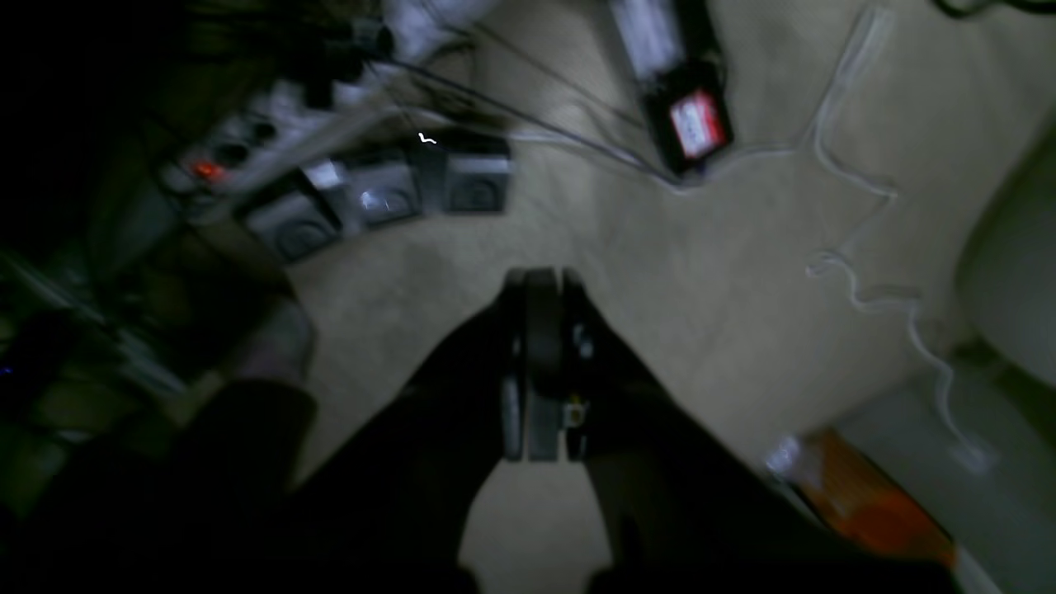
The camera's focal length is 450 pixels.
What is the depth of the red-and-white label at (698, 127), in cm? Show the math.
True size ≈ 8.3 cm
Edge pixels: (688, 95), (707, 151)
Size in the image = √((707 - 688)² + (151 - 95)²) = 59 px
Distance from the camera = focal length · true size / size in the image = 450 · 8.3 / 59 = 63.3 cm
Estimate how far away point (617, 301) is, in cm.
90.1
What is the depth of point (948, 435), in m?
1.24
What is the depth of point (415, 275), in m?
0.76
